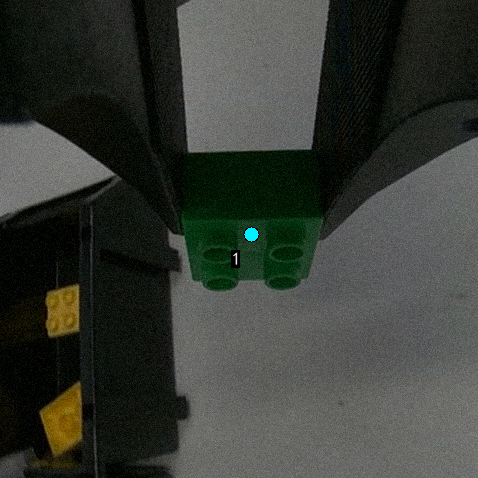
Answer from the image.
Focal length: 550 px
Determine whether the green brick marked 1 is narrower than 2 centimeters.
no
